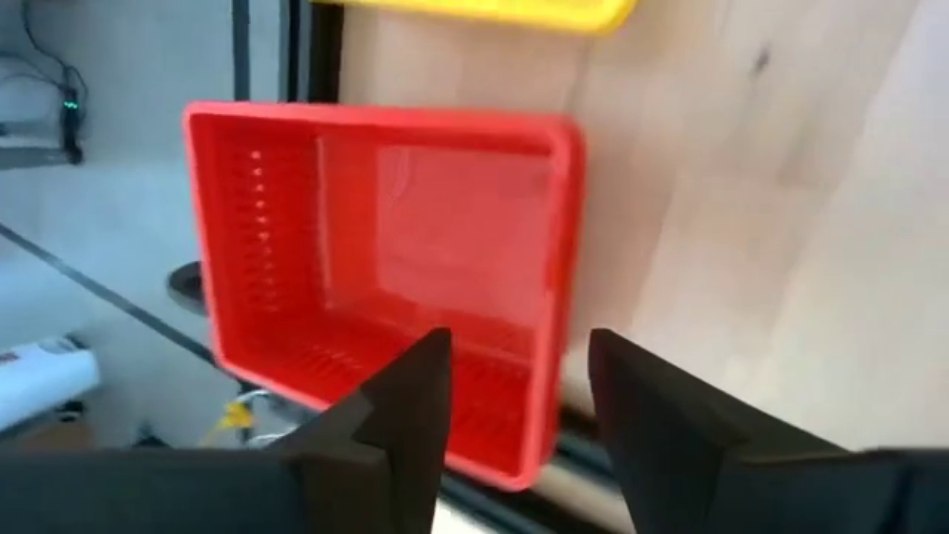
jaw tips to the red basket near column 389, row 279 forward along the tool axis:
5.0 inches
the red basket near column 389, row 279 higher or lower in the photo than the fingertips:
Higher
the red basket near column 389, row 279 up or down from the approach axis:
Down
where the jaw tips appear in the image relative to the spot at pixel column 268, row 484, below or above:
Above
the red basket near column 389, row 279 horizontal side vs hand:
Left
